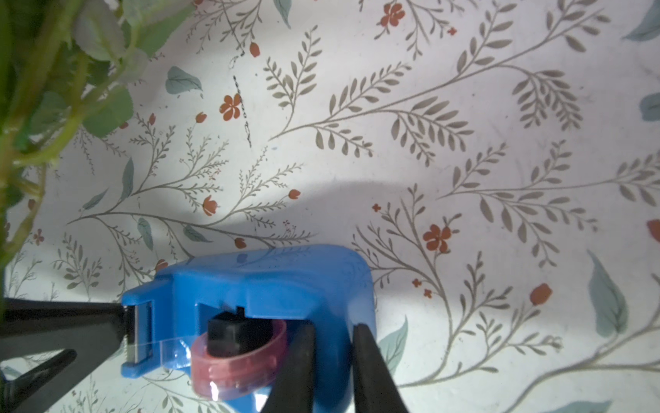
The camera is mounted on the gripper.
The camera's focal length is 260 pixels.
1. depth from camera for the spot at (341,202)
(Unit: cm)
14.3 cm.
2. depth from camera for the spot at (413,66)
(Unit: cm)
13.3 cm.
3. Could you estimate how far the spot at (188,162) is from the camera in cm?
17.3 cm.
